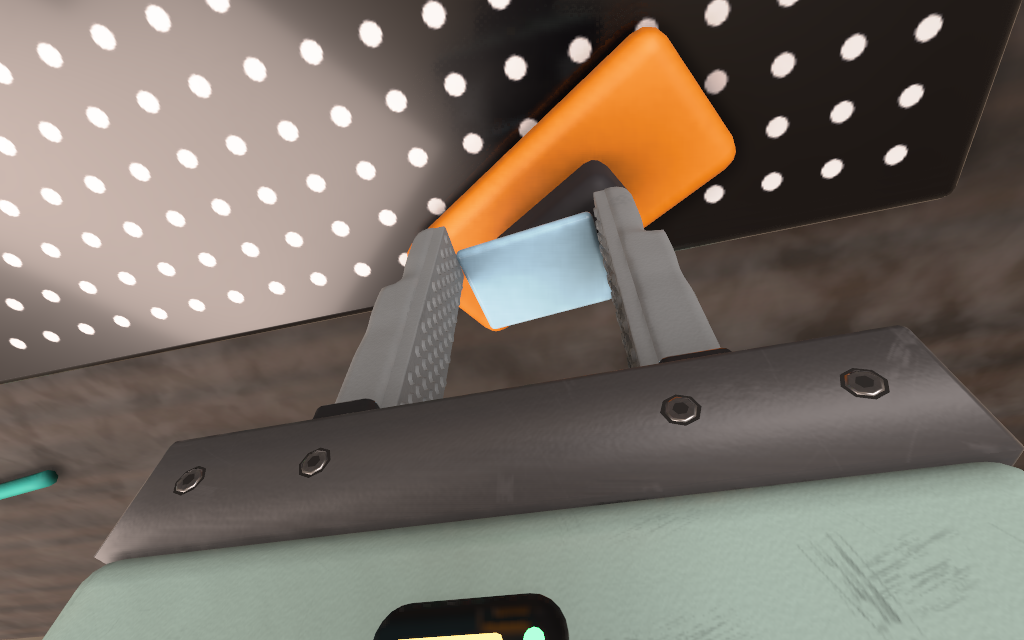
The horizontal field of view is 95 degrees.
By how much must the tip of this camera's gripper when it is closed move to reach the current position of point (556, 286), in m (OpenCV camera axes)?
(0.011, 0.015, 0.007)

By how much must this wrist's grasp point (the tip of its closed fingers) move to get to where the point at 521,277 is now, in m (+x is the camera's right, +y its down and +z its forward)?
(-0.001, 0.012, 0.005)

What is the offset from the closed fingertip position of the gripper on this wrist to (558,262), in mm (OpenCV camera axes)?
(11, 8, 1)

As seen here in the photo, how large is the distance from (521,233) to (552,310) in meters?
0.031

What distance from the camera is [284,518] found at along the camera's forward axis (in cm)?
6.1

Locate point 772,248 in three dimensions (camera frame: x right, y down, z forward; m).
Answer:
(0.125, -0.034, 0.227)

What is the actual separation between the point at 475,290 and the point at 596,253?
0.042m

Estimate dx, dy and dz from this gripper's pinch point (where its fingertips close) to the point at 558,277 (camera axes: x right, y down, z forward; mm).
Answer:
(11, 13, 5)

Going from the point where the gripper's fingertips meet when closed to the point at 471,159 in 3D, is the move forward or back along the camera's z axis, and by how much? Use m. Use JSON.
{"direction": "forward", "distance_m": 0.040}

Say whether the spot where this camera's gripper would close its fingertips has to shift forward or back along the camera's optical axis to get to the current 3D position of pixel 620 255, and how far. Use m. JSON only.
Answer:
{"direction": "back", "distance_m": 0.039}

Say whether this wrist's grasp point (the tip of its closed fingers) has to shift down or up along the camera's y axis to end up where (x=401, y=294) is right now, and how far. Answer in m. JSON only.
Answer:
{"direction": "down", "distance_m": 0.020}

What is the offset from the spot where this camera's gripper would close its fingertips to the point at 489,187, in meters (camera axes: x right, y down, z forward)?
(-0.012, -0.024, 0.030)

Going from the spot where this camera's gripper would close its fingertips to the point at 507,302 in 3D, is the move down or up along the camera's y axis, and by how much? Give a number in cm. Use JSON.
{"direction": "down", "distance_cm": 2.0}

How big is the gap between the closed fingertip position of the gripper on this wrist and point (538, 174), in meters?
0.037

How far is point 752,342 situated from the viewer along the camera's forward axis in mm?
265

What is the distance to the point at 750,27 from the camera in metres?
0.160

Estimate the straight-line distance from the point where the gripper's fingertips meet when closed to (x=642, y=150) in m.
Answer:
0.057

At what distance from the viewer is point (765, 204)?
20.0 centimetres

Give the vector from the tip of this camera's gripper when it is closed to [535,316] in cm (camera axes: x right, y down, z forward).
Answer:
(0.4, 2.5, 1.6)

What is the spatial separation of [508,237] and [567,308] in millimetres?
34
